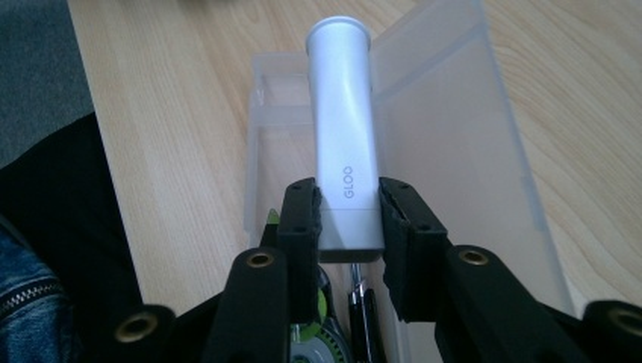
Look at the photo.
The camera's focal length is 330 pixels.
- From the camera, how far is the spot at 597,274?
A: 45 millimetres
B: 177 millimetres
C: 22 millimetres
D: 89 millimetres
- B
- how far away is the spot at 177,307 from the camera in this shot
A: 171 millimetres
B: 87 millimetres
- A
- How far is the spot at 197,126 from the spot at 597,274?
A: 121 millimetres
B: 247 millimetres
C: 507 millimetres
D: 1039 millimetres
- B
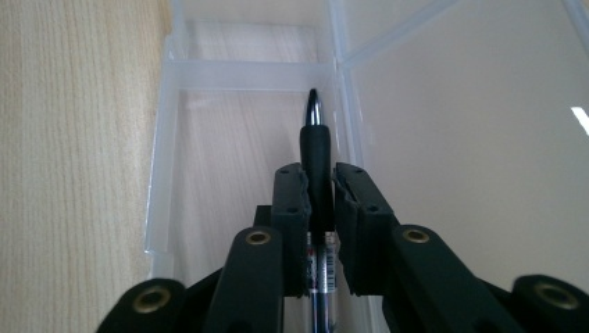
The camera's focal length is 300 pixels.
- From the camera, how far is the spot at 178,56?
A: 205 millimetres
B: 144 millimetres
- B
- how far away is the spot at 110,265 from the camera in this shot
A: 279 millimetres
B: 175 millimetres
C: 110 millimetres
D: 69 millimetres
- C
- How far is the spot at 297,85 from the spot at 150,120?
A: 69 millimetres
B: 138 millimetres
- A
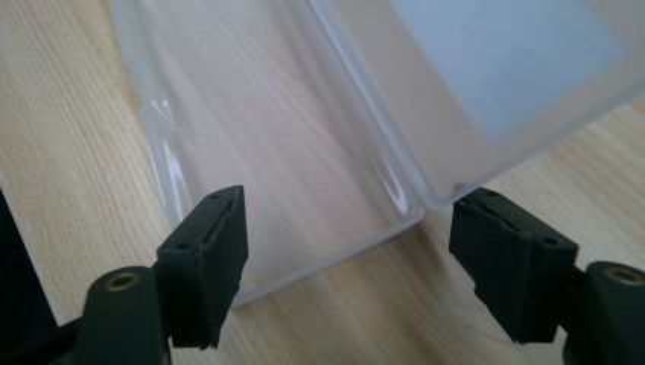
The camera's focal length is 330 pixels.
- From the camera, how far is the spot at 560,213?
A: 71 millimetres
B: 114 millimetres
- B
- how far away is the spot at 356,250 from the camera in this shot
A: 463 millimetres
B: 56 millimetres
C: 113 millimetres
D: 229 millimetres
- C
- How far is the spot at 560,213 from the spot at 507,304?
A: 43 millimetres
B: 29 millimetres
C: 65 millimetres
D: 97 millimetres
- C
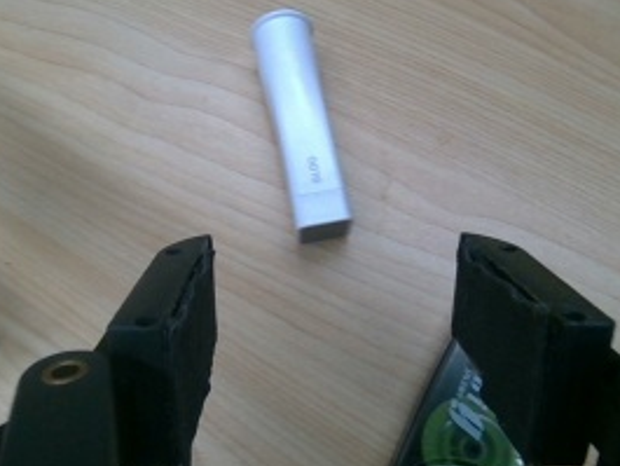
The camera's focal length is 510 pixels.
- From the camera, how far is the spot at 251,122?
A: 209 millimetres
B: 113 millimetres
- A
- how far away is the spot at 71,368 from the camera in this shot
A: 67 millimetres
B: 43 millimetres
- A
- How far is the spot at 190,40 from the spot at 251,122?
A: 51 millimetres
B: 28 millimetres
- A
